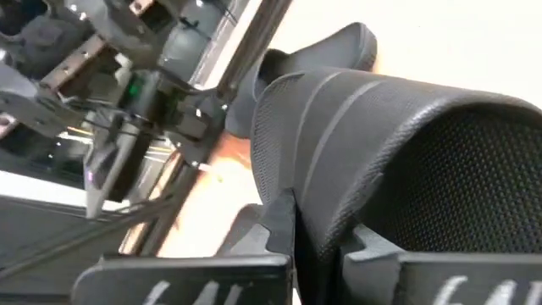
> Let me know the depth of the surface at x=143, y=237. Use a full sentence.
From where the picture was taken, the surface at x=143, y=237 is about 52.8cm away.
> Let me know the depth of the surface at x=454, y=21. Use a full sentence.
From where the picture was taken, the surface at x=454, y=21 is about 24.1cm away.
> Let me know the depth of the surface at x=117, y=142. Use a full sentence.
From where the picture was taken, the surface at x=117, y=142 is about 74.1cm away.
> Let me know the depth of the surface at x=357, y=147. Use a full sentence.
From where the picture was taken, the surface at x=357, y=147 is about 7.5cm away.
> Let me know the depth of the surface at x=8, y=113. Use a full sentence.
From where the picture was taken, the surface at x=8, y=113 is about 20.9cm away.
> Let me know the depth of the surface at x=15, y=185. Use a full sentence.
From where the picture was taken, the surface at x=15, y=185 is about 249.3cm away.
